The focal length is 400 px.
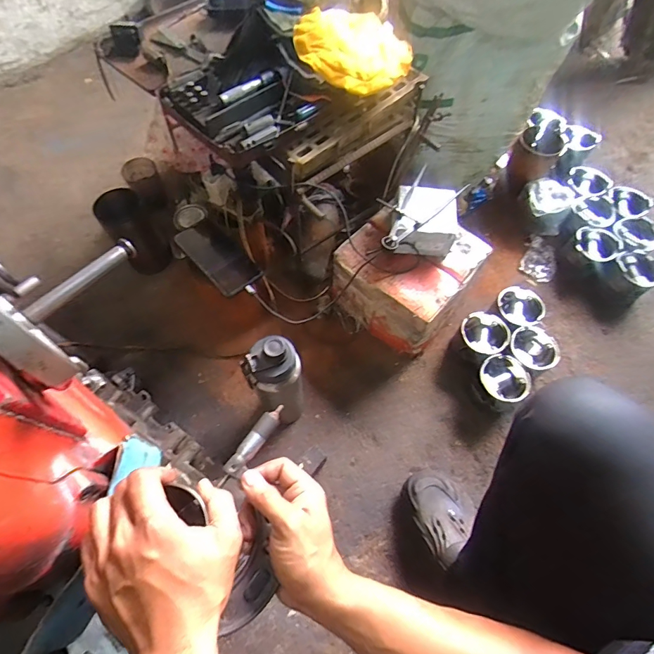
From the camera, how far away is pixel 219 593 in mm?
287

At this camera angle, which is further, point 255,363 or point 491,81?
point 491,81

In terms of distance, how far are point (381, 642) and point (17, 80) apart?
165.1 centimetres

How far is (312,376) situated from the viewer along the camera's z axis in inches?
32.04

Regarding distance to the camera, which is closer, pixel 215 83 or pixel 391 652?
pixel 391 652

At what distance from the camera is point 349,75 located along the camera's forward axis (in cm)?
59.1

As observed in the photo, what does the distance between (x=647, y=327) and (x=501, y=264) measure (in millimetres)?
325

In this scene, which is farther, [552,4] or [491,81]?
[491,81]

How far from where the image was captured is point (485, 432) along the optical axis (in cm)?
76.8

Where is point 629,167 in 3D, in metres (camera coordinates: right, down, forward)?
(0.819, -0.432, 1.092)

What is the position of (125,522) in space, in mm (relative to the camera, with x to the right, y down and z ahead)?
(-146, 142, 291)

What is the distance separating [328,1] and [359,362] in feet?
2.29

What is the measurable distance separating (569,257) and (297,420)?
70.3 cm

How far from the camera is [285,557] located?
13.00 inches

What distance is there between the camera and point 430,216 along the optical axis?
0.73m

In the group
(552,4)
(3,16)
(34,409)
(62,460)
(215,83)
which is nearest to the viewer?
(34,409)

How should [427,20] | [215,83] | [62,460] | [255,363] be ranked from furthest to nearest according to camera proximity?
1. [427,20]
2. [215,83]
3. [255,363]
4. [62,460]

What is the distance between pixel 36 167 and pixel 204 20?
61.8 centimetres

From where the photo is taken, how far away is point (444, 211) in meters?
0.74

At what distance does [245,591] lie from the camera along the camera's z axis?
0.34 meters

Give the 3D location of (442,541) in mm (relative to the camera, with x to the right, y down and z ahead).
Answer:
(178, 331, 619)

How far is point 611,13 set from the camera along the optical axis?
1.40m

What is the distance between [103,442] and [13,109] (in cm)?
122.7
